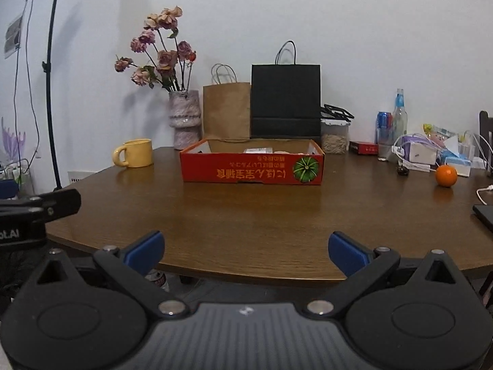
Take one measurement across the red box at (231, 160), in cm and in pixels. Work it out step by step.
True size ≈ 32.1 cm
Opposite edges: (180, 159), (323, 162)
Size in the image = √((323 − 180)² + (162 − 159)²) = 143 px
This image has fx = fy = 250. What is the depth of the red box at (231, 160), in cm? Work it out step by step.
Distance from the camera = focal length × true size ÷ size in the image = 250 × 32.1 ÷ 143 = 56.1 cm
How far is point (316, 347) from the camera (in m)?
0.042
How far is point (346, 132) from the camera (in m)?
0.864
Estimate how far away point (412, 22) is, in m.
0.756
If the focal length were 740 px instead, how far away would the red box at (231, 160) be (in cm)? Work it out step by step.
Distance from the camera = focal length × true size ÷ size in the image = 740 × 32.1 ÷ 143 = 166.1 cm
